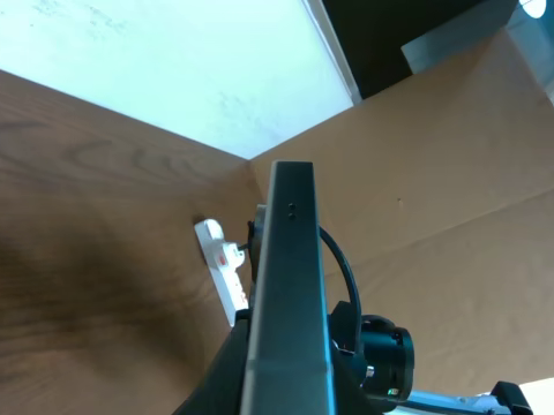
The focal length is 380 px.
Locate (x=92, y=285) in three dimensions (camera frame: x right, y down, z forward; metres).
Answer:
(-0.223, 0.095, 0.455)

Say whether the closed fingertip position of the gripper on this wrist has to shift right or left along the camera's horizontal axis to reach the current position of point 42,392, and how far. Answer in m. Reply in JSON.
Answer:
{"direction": "left", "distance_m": 0.222}

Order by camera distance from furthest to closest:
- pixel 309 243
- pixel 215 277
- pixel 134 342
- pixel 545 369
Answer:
pixel 545 369 > pixel 215 277 > pixel 134 342 > pixel 309 243

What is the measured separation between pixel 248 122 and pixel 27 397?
0.693 m

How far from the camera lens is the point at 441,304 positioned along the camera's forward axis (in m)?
0.949

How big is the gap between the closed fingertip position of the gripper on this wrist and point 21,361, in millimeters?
363

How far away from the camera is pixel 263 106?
849mm

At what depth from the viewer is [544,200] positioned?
872mm

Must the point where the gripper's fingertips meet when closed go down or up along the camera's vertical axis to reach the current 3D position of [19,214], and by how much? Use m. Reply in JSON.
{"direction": "up", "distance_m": 0.026}

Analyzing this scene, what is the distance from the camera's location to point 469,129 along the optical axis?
3.085 ft

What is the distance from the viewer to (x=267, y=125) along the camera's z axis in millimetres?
952

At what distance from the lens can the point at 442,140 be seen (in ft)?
3.161

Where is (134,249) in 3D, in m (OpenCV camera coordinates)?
(-0.208, 0.061, 0.548)

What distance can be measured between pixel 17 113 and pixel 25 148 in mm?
48

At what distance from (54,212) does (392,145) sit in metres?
0.827

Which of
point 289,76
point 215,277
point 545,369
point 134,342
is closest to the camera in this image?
point 134,342

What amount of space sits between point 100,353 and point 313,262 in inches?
16.86

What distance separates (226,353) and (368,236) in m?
0.991

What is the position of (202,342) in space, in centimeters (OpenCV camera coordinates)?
(-11.9, 21.8, 60.2)

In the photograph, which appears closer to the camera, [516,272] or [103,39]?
[103,39]

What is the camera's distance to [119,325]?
466 millimetres

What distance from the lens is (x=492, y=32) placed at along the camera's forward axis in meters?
0.936

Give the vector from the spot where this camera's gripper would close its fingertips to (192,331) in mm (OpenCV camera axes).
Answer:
(-133, 161, 495)

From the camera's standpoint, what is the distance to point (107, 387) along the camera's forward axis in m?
0.417

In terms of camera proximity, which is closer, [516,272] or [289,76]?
[289,76]

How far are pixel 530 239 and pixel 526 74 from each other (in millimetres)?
400
